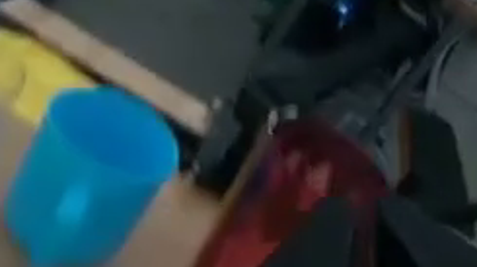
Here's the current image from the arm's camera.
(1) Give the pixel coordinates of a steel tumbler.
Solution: This image doesn't seem to have a steel tumbler in it.
(2) How wide does the hand have to open to take the mug seen at (88,174)? Tell me briefly.
Solution: Just about 8.0 cm.
(3) Point to a tumbler, then give the depth in cm.
Solution: (271,219), 36.7 cm
